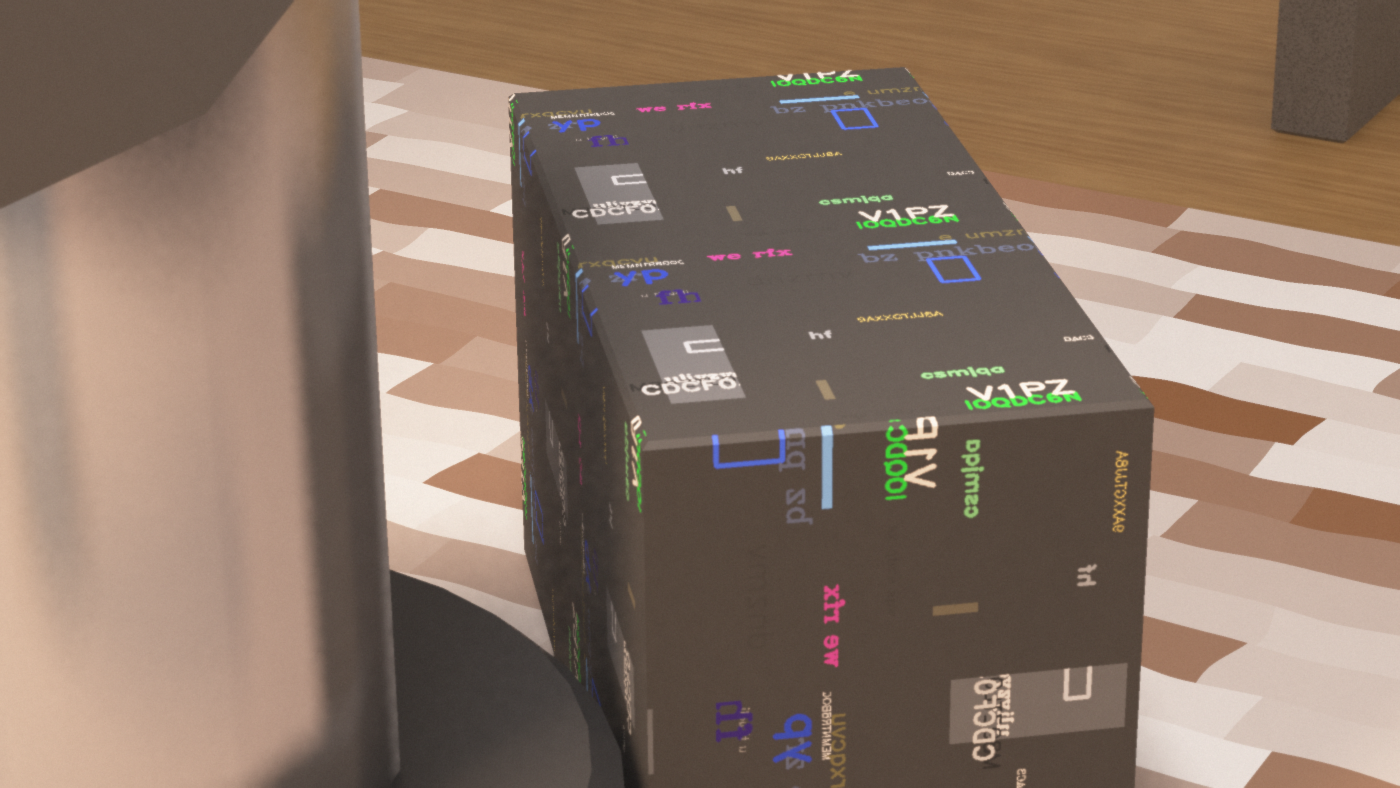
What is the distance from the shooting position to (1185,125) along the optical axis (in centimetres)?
263.2

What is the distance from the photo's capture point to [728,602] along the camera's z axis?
39.1 cm

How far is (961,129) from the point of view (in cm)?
262.8

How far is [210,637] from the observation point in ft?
1.164

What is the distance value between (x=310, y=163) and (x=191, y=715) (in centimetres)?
6.2

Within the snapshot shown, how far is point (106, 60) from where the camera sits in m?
0.303

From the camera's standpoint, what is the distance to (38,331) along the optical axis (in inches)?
13.10

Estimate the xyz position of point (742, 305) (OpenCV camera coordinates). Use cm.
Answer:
(0.5, -1.1, 41.8)

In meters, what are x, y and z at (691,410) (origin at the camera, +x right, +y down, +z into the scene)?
(-0.001, 0.002, 0.389)

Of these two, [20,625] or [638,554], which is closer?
[20,625]

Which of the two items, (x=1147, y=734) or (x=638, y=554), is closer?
(x=638, y=554)

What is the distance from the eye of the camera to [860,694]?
399 mm

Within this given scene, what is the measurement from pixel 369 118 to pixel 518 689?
0.317 m

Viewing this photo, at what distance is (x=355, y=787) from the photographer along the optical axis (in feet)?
1.248

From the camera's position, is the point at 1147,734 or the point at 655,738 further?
the point at 1147,734

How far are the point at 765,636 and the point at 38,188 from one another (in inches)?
4.72

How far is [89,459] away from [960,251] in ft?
0.449
